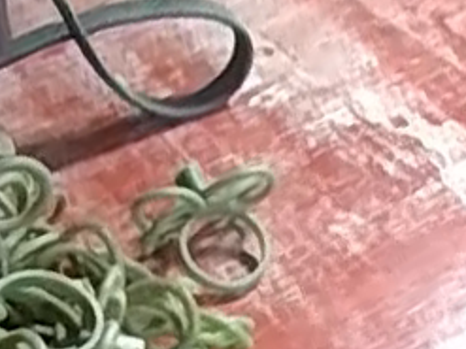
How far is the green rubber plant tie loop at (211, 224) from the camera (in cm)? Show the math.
Edge pixels: (136, 238), (268, 238)
Physical size ≈ 3.1 cm
Size in pixels = 268 - 136 = 132 px
Focal length ≈ 1130 px
Depth = focal length × physical size / size in pixels = 1130 × 3.1 / 132 = 26.5 cm
